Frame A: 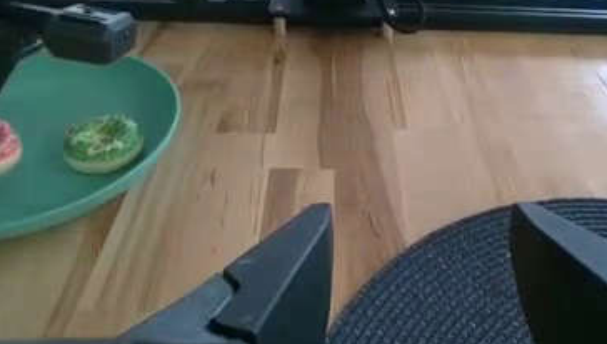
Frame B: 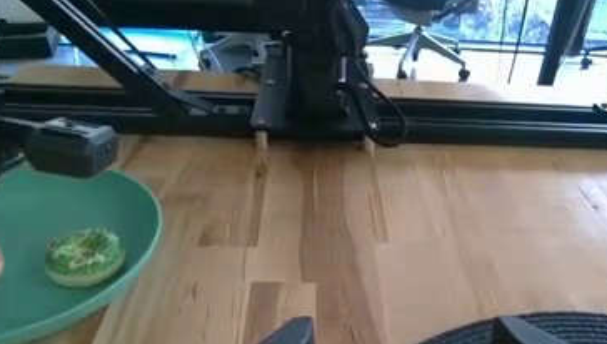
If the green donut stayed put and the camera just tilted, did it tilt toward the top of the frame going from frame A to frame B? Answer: Yes
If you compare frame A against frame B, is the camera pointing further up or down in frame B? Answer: Up
